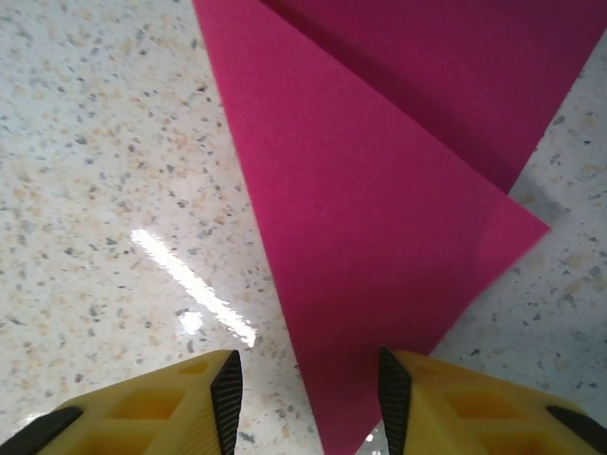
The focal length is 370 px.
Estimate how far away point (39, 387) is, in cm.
13.5
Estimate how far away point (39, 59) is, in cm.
13.4
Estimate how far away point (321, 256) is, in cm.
11.2
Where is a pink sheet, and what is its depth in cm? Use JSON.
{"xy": [386, 232], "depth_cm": 10.7}
